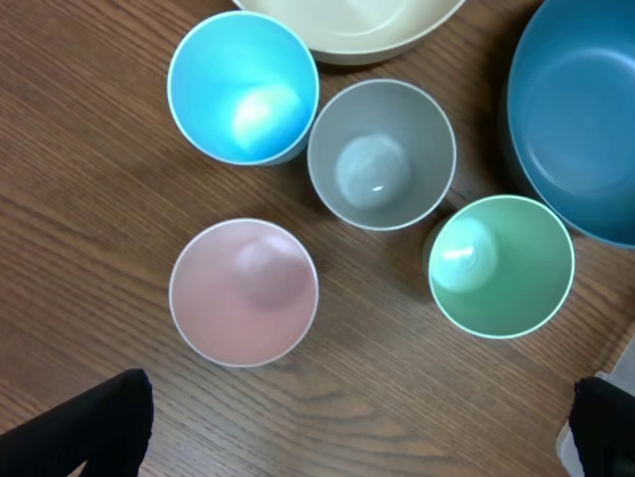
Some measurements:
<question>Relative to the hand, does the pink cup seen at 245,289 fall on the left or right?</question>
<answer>left</answer>
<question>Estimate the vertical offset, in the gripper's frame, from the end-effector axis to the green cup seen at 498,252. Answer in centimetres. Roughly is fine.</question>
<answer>7 down</answer>
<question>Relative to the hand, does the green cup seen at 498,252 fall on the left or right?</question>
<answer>right</answer>
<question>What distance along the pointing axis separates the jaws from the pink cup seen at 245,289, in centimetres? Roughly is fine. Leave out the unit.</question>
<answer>18</answer>
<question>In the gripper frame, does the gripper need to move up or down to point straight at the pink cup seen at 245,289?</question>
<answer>down</answer>
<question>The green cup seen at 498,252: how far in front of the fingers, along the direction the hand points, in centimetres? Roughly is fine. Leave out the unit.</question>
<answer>20</answer>
